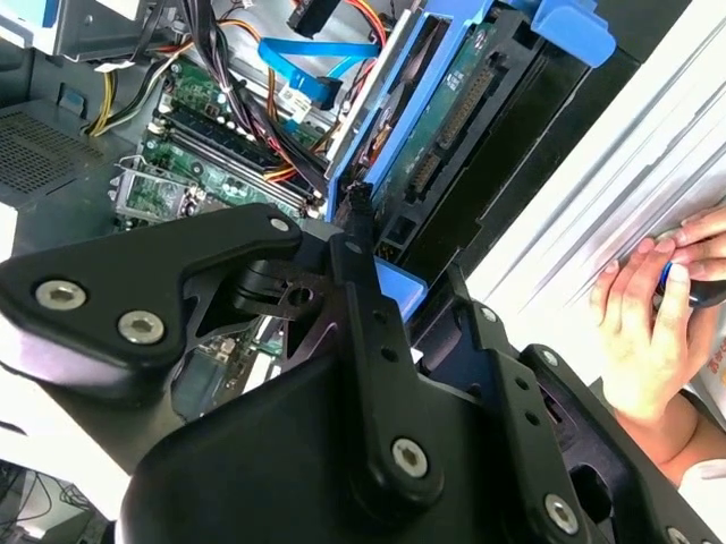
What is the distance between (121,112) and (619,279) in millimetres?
474

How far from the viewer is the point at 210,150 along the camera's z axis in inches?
15.39

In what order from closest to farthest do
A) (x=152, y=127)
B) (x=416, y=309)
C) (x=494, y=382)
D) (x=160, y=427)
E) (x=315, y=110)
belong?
(x=160, y=427)
(x=494, y=382)
(x=416, y=309)
(x=315, y=110)
(x=152, y=127)

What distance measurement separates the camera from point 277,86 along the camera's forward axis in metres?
0.364

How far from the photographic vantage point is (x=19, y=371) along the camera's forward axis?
6.1 cm

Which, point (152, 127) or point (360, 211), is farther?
point (152, 127)

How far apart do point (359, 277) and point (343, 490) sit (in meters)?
0.051

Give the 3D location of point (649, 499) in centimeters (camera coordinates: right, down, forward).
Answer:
(5.3, 4.2, 8.2)

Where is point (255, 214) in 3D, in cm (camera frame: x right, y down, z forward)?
(-2.5, -1.3, 10.6)

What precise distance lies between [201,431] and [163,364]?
0.011 m

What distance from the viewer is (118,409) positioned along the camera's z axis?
0.210 feet

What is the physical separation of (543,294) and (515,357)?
37.8 cm

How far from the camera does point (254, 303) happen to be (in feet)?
0.355

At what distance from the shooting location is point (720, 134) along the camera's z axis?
14.73 inches

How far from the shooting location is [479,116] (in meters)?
0.131

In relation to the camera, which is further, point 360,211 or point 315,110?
point 315,110

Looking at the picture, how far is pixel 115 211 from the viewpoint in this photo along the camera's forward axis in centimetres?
43.3

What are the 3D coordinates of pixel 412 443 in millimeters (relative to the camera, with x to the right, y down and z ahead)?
(8, 26, 66)

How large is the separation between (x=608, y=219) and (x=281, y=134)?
0.308 metres

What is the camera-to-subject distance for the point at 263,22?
35.7 centimetres

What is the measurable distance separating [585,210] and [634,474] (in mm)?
375

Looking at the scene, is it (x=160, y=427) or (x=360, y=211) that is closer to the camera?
(x=160, y=427)

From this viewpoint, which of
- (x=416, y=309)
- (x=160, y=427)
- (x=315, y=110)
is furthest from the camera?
(x=315, y=110)
